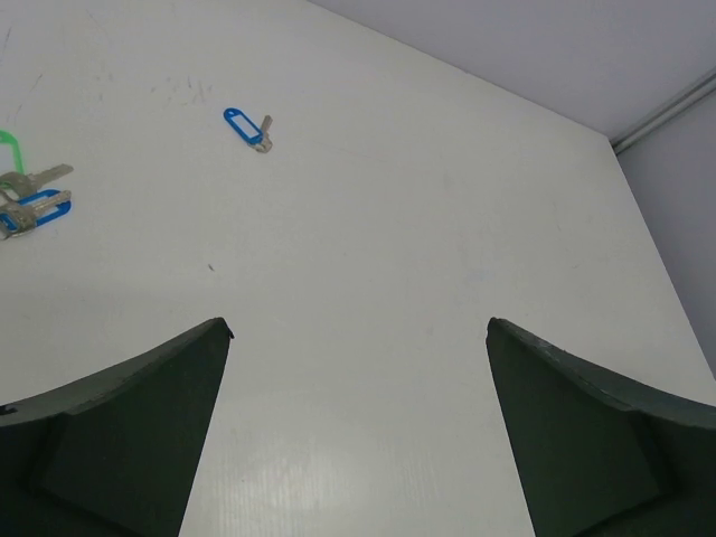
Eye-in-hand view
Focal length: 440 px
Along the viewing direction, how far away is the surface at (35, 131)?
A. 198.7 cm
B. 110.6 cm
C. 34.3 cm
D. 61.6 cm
C
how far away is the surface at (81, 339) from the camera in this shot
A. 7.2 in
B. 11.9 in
B
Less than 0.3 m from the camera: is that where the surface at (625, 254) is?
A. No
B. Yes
A
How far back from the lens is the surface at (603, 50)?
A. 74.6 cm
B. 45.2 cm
A
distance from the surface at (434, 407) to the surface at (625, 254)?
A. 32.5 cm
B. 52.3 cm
B
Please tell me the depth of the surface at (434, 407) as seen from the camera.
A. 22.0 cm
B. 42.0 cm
B
